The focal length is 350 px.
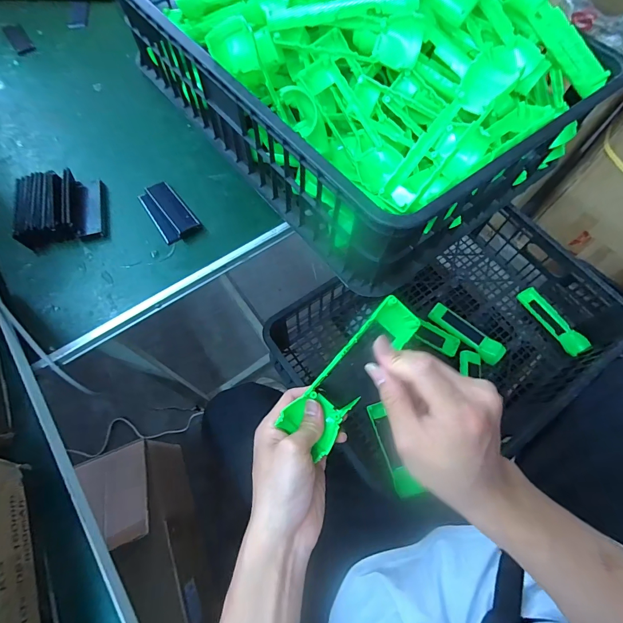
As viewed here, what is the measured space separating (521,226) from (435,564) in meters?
0.668

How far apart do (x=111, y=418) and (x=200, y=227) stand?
0.915 meters

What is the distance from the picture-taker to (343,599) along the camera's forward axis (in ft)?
1.288

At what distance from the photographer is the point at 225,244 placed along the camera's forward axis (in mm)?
457

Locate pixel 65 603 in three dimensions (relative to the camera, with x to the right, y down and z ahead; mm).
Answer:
(-199, 236, 284)

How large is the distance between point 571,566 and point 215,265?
42.5cm

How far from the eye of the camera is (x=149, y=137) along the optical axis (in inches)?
21.43

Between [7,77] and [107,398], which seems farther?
[107,398]

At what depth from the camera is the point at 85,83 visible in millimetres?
585

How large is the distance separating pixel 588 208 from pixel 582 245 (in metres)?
0.128

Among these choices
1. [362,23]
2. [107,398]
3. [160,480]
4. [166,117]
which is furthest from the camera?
[107,398]

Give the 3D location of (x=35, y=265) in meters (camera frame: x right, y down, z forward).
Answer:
(-0.349, -0.058, 0.444)

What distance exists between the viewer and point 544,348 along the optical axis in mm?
758

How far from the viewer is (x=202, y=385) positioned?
109.1cm

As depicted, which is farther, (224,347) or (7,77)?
(224,347)

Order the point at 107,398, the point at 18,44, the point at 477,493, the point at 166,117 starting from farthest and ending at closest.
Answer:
1. the point at 107,398
2. the point at 18,44
3. the point at 166,117
4. the point at 477,493

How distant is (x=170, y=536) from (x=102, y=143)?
0.771 metres

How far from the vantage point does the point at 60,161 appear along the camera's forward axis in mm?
509

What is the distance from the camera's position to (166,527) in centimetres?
75.3

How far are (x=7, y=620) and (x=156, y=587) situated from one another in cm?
55.6

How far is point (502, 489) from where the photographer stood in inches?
9.35

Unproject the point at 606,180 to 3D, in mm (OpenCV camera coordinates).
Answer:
(835, -371, 997)

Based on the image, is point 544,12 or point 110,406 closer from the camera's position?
point 544,12
